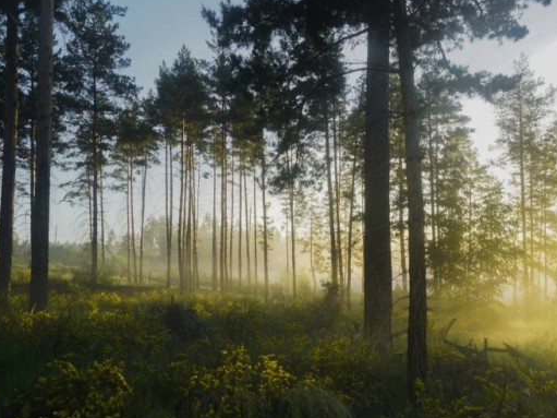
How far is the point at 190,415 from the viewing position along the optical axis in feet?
15.2

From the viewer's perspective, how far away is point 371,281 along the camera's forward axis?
350 inches

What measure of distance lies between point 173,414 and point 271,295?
27.5m

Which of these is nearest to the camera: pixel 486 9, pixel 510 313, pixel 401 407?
pixel 401 407

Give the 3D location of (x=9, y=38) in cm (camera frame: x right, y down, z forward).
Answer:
(-818, -518, 1315)

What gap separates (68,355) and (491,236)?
574 inches

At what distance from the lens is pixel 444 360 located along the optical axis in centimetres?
716

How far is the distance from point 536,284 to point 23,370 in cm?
3207

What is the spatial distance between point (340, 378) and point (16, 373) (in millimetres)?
4096

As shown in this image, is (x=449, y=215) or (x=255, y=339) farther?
(x=449, y=215)

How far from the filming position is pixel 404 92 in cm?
589

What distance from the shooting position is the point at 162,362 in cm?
648

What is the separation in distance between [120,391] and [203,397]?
1015mm

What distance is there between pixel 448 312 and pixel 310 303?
6084mm

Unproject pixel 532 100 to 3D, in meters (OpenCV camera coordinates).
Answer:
(15.46, -6.57, 25.92)

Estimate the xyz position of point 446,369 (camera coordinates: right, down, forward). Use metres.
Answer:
(2.67, 2.54, 6.91)

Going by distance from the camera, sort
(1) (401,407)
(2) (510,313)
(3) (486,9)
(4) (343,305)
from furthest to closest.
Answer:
(2) (510,313)
(4) (343,305)
(3) (486,9)
(1) (401,407)

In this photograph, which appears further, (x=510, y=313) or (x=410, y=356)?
(x=510, y=313)

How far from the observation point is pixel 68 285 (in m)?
21.0

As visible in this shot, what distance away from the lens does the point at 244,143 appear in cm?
2632

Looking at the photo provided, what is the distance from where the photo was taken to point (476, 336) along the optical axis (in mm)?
13507

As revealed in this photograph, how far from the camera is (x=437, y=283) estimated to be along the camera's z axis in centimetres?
1504

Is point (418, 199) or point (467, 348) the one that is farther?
point (467, 348)
